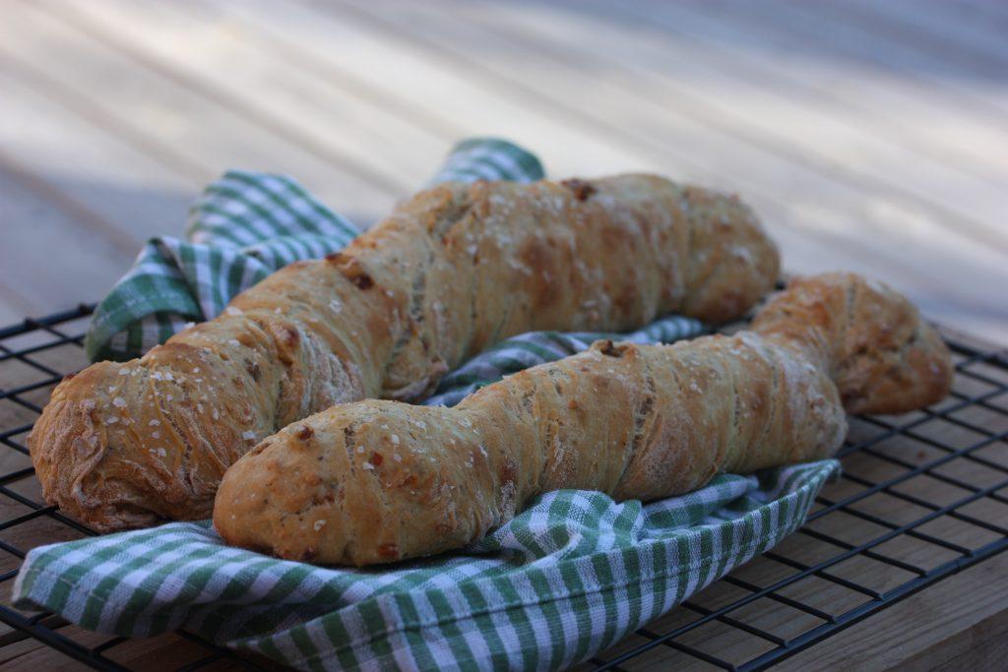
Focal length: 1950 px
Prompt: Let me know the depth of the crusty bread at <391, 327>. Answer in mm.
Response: 724

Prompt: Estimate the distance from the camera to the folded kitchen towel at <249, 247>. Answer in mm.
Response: 844

